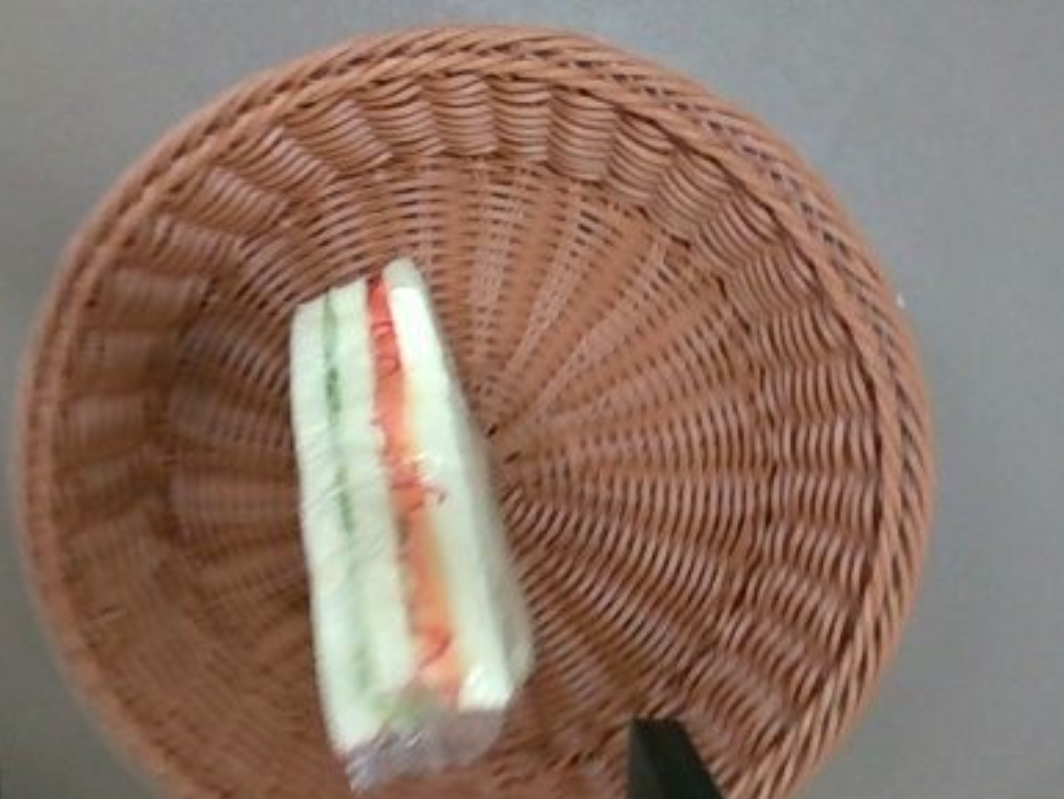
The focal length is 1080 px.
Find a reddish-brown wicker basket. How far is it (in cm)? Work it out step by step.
Pixel: (725, 410)
Edge pixels: (69, 663), (878, 266)
Span in the image = √((878 - 69)² + (663 - 266)²) = 901 px
Physical span ≈ 29.0 cm
Distance from the camera = focal length × physical span / span in the image = 1080 × 29.0 / 901 = 34.8 cm
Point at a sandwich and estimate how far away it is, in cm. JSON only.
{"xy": [399, 532], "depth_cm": 30.1}
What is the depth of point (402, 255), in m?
0.373
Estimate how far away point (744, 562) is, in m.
0.379
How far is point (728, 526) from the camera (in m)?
0.379
